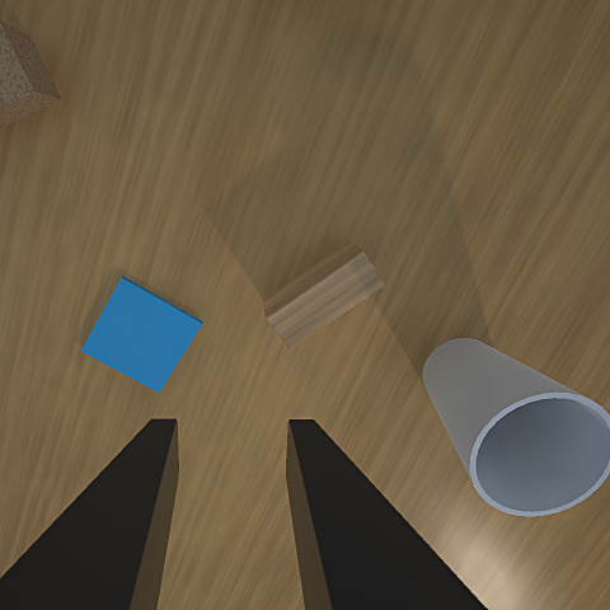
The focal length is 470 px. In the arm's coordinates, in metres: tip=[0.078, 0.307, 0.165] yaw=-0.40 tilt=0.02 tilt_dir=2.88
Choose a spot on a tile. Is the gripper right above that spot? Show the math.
Tile: pixel (141, 334)
Going straight down, the gripper lands at: (242, 259)
Gap right in the image ≈ -0.066 m
Gap up in the image ≈ -0.052 m
Image right, in the arm's axes = (cos(yaw), sin(yaw)) = (cos(-0.40), sin(-0.40)) = (0.921, -0.389)
Image up, in the arm's axes = (-sin(yaw), cos(yaw)) = (0.389, 0.921)
Move = gap right × image right + gap up × image up = -0.066 × (0.921, -0.389) + (-0.052) × (0.389, 0.921) = (-0.081, -0.022) m
Target = tip + move = (0.078, 0.307) + (-0.081, -0.022) = (-0.003, 0.285) m
Distance to move = √((-0.081)² + (-0.022)²) = 0.084 m
Lined up (within 0.02 m)? 0.084 ≥ 0.02, so no
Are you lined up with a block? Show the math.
Block: pixel (322, 294)
Going straight down, the gripper lands at: (242, 259)
Gap right in the image ≈ 0.046 m
Gap up in the image ≈ -0.012 m
Image right, in the arm's axes = (cos(yaw), sin(yaw)) = (cos(-0.40), sin(-0.40)) = (0.921, -0.389)
Image up, in the arm's axes = (-sin(yaw), cos(yaw)) = (0.389, 0.921)
Move = gap right × image right + gap up × image up = 0.046 × (0.921, -0.389) + (-0.012) × (0.389, 0.921) = (0.038, -0.029) m
Target = tip + move = (0.078, 0.307) + (0.038, -0.029) = (0.116, 0.278) m
Distance to move = √(0.038² + (-0.029)²) = 0.048 m
Lined up (within 0.02 m)? 0.048 ≥ 0.02, so no
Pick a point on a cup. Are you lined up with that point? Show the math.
Cup: pixel (528, 441)
Going straight down, the gripper lands at: (242, 259)
Gap right in the image ≈ 0.170 m
Gap up in the image ≈ -0.095 m
Image right, in the arm's axes = (cos(yaw), sin(yaw)) = (cos(-0.40), sin(-0.40)) = (0.921, -0.389)
Image up, in the arm's axes = (-sin(yaw), cos(yaw)) = (0.389, 0.921)
Move = gap right × image right + gap up × image up = 0.170 × (0.921, -0.389) + (-0.095) × (0.389, 0.921) = (0.120, -0.154) m
Target = tip + move = (0.078, 0.307) + (0.120, -0.154) = (0.198, 0.153) m
Distance to move = √(0.120² + (-0.154)²) = 0.195 m
Lined up (within 0.02 m)? 0.195 ≥ 0.02, so no
